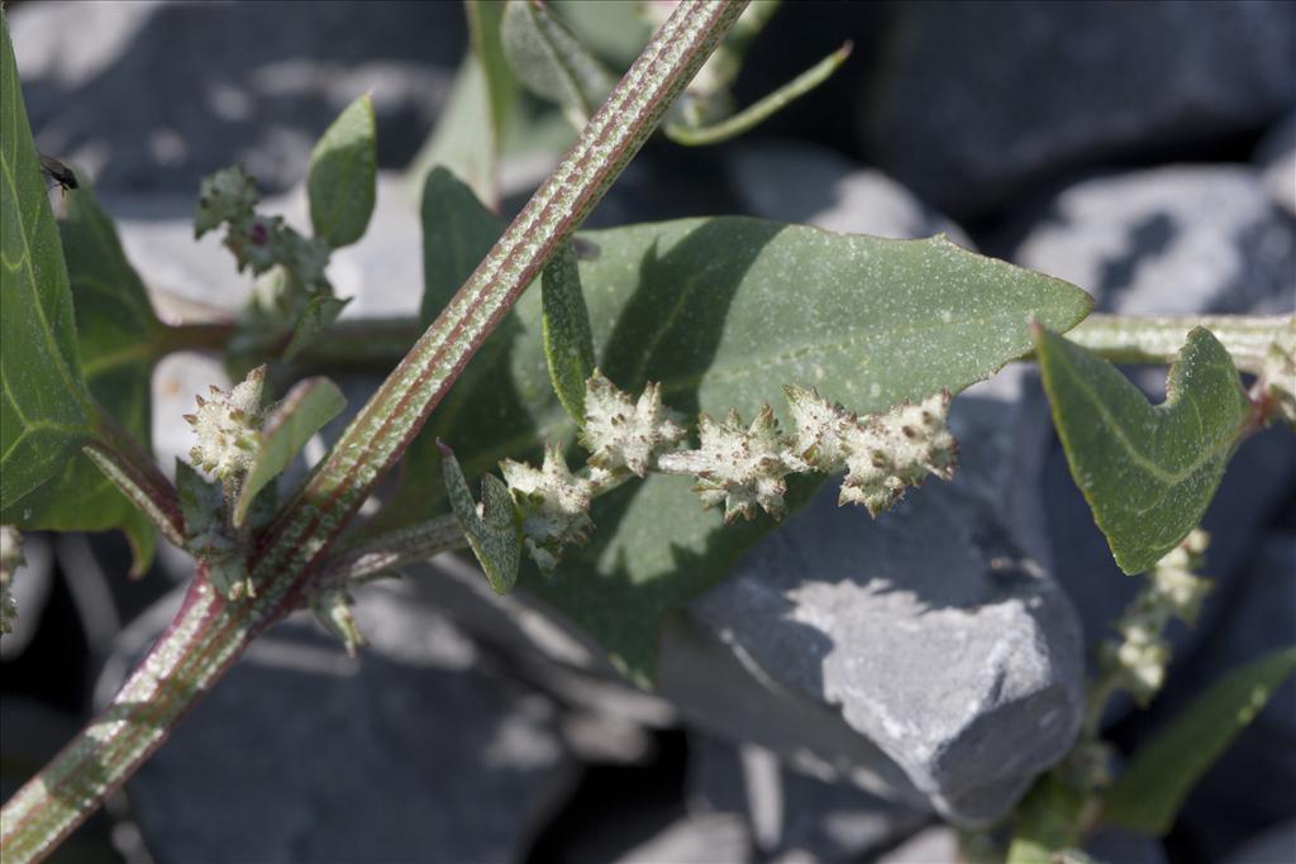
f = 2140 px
When sizing up the spiky green flower cluster seen at <727, 459> and the young leaf seen at <715, 371>, the larger one is the young leaf.
Edge to edge, the young leaf seen at <715, 371> spans 1.0 in.
Edge to edge, the flower cluster seen at <1153, 617> spans 0.2 in.
The actual length of the gray rock seen at <856, 641> is close to 2.3 in.
